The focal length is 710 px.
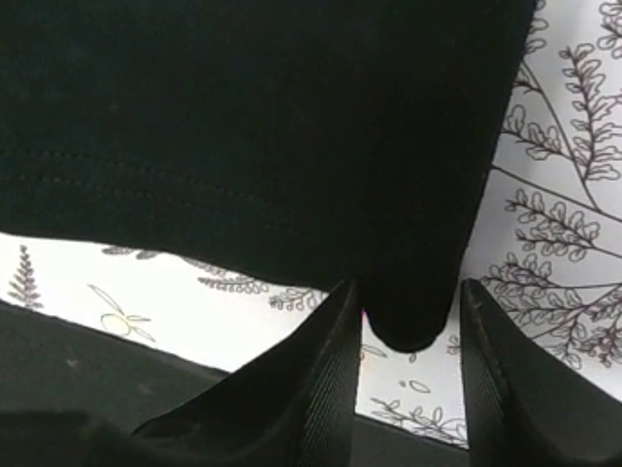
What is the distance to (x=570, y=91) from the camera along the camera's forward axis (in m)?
0.116

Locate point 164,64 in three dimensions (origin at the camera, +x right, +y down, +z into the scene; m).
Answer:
(-0.026, -0.031, 0.132)

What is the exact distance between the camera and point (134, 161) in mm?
147

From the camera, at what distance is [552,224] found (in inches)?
5.21

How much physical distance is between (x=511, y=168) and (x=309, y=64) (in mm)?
42

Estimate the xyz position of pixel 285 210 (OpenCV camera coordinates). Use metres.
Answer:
(-0.005, -0.005, 0.142)

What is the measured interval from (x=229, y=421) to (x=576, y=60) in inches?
3.12

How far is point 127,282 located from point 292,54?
87 millimetres

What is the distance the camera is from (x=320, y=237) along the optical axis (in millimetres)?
144

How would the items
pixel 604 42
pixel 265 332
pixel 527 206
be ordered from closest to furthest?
1. pixel 604 42
2. pixel 527 206
3. pixel 265 332

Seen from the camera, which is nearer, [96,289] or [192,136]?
[192,136]

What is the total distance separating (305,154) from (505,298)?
5.2 centimetres

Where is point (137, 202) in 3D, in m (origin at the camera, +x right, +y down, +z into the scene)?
(-0.035, -0.006, 0.152)

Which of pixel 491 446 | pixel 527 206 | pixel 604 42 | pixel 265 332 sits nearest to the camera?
pixel 491 446

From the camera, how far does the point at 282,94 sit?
0.418 feet

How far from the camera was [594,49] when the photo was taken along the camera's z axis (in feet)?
0.363

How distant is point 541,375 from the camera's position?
0.091 m

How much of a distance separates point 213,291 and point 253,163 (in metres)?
0.048

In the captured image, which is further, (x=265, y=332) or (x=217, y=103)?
(x=265, y=332)

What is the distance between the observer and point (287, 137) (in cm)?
13.3

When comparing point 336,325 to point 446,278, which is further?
point 446,278

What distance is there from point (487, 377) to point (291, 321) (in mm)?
85

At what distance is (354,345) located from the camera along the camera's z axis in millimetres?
131
